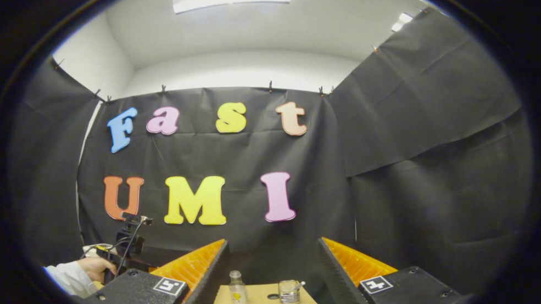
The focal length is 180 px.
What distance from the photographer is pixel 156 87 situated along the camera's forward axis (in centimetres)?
108.4

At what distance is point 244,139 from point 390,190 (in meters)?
0.86

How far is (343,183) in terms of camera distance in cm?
98.4

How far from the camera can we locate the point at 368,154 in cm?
86.4

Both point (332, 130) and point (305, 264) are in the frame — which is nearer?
point (305, 264)

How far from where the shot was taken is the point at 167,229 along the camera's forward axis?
714 mm

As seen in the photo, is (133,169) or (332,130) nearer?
(133,169)

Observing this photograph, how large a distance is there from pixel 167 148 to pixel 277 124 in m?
0.69

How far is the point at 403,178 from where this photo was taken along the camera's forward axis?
2.057 feet

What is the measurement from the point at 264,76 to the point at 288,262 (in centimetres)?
154.1

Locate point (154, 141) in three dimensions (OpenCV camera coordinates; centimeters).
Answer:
(-69.6, -9.6, 89.0)

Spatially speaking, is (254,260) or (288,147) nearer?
(254,260)

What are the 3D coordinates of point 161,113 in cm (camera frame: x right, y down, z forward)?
(-69.2, -30.1, 94.6)

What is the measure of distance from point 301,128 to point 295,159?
0.826 ft

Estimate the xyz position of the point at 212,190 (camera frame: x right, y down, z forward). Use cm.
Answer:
(-30.6, 22.3, 87.3)

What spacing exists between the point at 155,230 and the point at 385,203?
1191 millimetres

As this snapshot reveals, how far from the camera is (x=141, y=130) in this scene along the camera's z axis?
2.839 feet

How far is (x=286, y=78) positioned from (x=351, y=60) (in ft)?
3.95

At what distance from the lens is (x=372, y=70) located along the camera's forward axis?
2.726 feet

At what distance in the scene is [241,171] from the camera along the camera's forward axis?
0.94 metres

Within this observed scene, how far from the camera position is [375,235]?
0.69m
